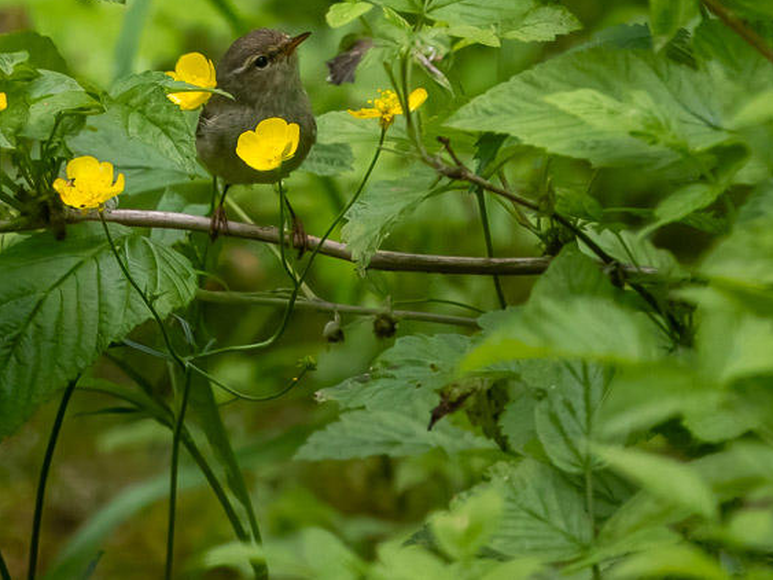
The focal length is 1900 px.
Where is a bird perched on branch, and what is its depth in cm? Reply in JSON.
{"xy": [251, 106], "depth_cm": 87.9}
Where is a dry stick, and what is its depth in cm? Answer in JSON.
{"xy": [168, 224], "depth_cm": 72.2}
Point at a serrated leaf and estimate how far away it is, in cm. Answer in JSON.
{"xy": [45, 325], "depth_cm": 68.4}
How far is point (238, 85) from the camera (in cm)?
90.1
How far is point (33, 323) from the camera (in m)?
0.685
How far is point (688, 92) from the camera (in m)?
0.593
